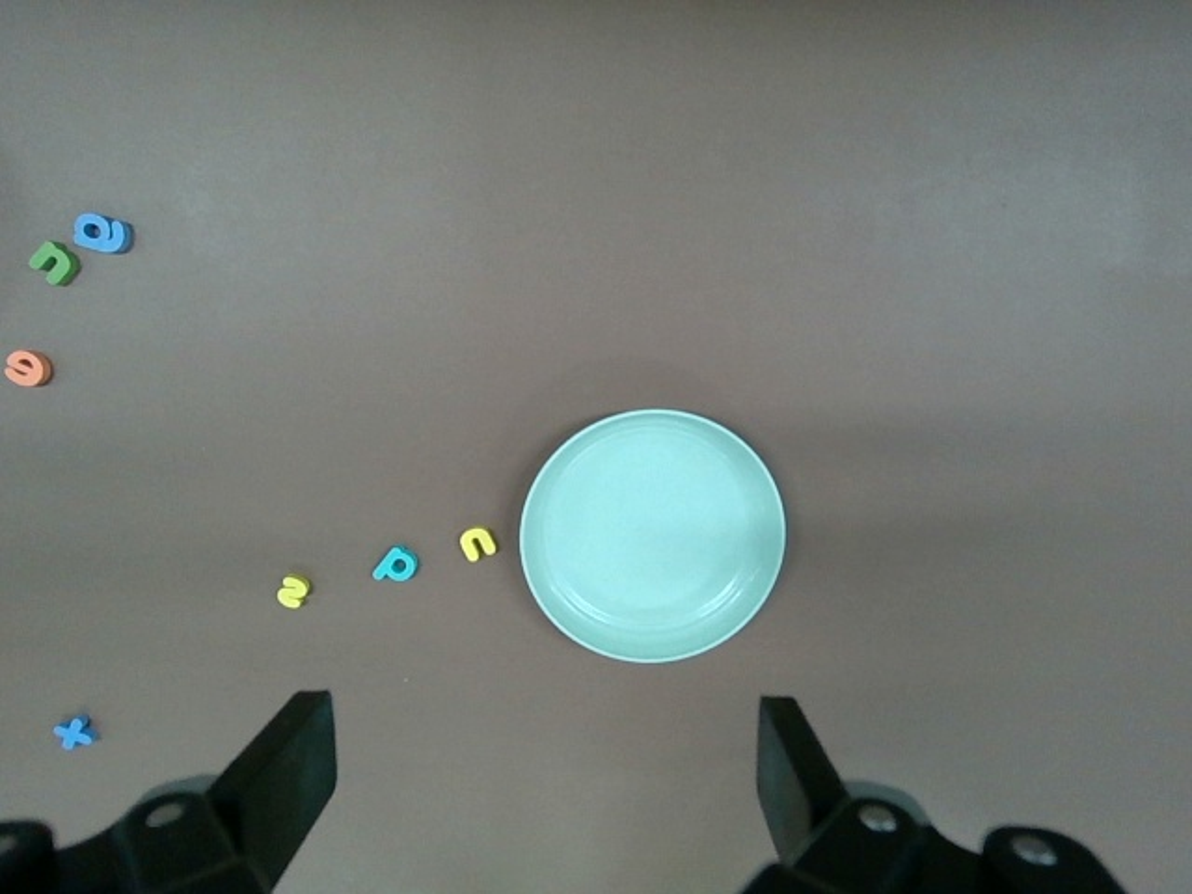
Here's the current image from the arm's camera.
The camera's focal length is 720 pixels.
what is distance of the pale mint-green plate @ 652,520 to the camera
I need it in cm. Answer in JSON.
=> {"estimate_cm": 55.6}
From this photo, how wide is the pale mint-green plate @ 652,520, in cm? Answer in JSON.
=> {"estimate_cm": 19.7}
